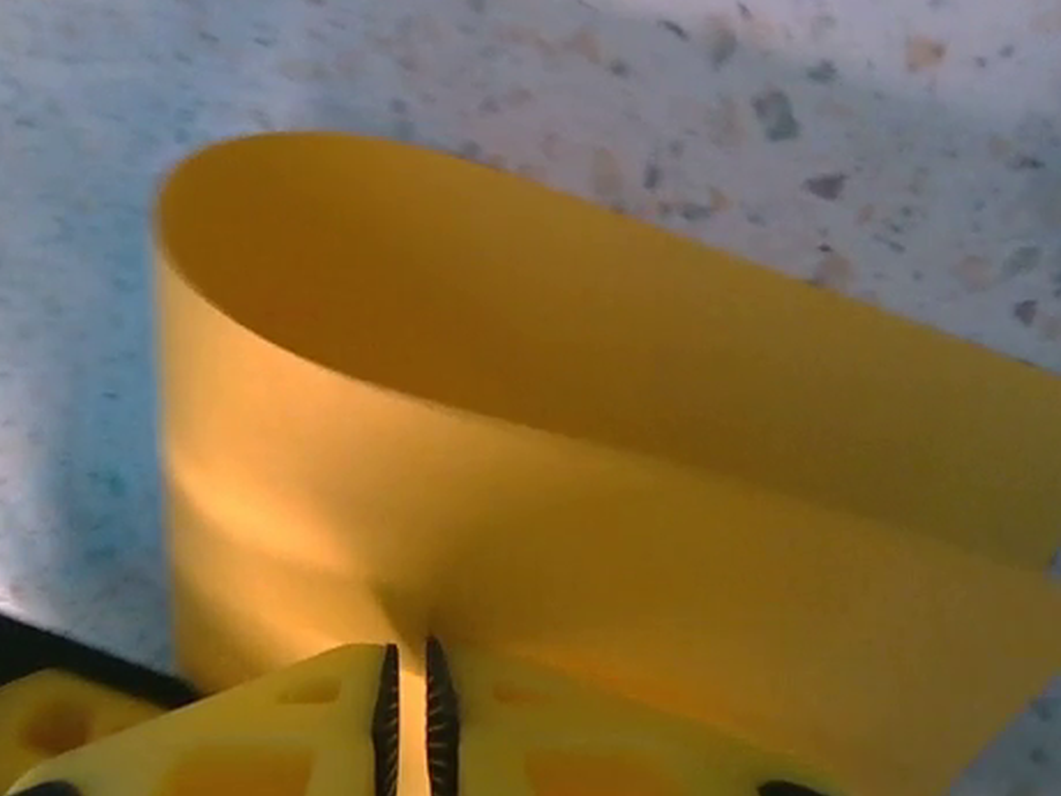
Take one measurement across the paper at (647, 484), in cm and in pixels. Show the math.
True size ≈ 8.1 cm
Edge pixels: (162, 385), (1038, 565)
Size in the image = √((1038 - 162)² + (565 - 385)²) = 894 px
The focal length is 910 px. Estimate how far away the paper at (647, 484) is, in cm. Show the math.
Distance = focal length × true size / size in the image = 910 × 8.1 / 894 = 8.2 cm
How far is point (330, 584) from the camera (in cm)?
9.2
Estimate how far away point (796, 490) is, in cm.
7.5
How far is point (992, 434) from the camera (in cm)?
7.0
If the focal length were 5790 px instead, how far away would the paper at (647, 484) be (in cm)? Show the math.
Distance = focal length × true size / size in the image = 5790 × 8.1 / 894 = 52.5 cm
